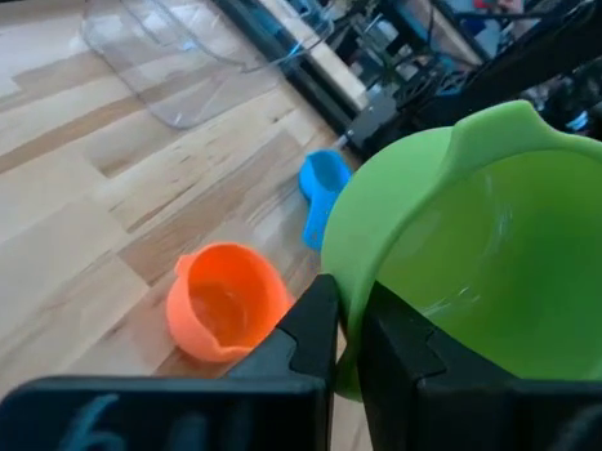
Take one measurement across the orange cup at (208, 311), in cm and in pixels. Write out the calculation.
True span ≈ 9.3 cm
Opposite edges: (177, 343), (263, 256)
Span in pixels = √((263 - 177)² + (343 - 256)²) = 122 px
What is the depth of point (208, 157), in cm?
43.8
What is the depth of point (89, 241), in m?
0.318
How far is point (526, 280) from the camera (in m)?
0.137
